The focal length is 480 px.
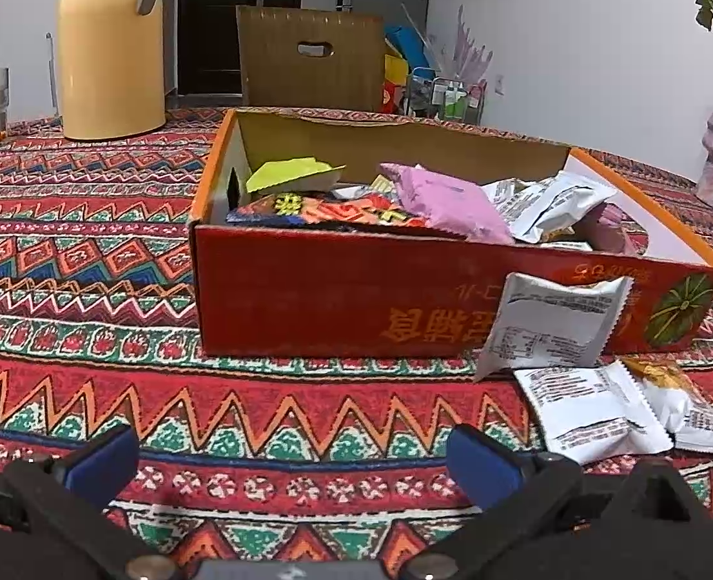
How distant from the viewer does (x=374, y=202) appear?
0.270 meters

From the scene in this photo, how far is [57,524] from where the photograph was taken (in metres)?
0.061

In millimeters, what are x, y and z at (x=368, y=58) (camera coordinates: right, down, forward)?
(45, -606, 1165)

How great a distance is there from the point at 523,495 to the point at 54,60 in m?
2.966

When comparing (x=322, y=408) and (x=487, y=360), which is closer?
(x=322, y=408)

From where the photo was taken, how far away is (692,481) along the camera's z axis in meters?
0.187

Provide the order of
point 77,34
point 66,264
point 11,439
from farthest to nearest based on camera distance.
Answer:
1. point 77,34
2. point 66,264
3. point 11,439

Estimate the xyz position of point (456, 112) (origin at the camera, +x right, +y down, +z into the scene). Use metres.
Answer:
(0.445, -0.763, 1.963)

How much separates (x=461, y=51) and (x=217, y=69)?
115.92 inches

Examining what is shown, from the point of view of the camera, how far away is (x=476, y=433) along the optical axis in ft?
0.438

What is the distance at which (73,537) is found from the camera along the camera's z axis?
0.059 metres

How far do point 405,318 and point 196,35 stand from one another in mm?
4814

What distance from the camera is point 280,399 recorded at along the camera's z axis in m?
0.207

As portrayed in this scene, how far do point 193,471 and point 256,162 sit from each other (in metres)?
0.291

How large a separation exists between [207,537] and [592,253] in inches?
8.21

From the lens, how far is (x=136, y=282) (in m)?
0.266

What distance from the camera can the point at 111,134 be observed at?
1.676ft

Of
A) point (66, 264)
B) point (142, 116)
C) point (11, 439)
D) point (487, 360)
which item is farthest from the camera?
point (142, 116)

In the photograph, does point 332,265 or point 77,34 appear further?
point 77,34

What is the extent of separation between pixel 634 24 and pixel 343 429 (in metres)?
1.367

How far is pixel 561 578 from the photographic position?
0.175ft

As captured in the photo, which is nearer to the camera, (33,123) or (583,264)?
(583,264)

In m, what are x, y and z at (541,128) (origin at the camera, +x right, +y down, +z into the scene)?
(0.670, -0.571, 1.567)
